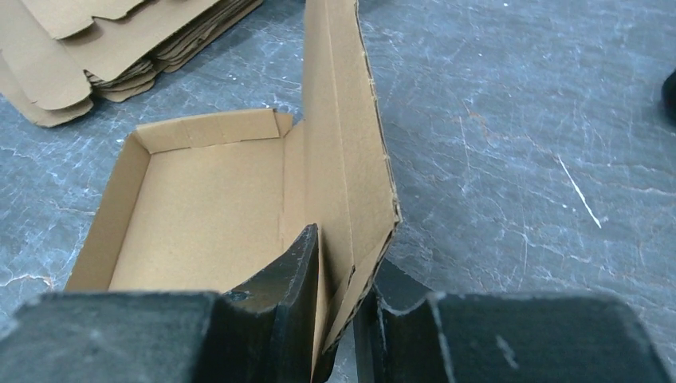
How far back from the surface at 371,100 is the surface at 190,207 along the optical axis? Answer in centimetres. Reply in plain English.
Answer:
Around 19.3 centimeters, I think.
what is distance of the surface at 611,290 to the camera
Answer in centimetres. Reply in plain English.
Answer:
Estimated at 23.6 centimeters.
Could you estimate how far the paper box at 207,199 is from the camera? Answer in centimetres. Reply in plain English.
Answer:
Estimated at 29.4 centimeters.
